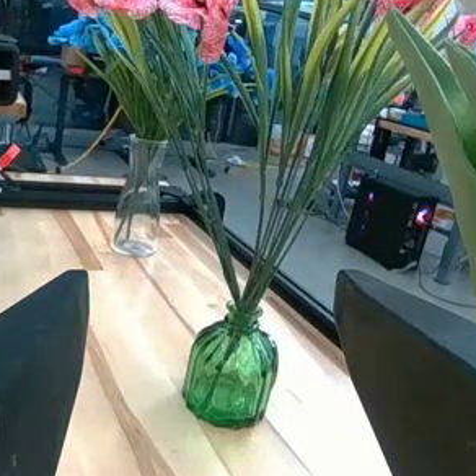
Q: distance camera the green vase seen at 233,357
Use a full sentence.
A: From the viewpoint of this photo, the green vase seen at 233,357 is 14.7 inches away.
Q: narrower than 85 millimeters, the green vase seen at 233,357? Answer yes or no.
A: Yes.
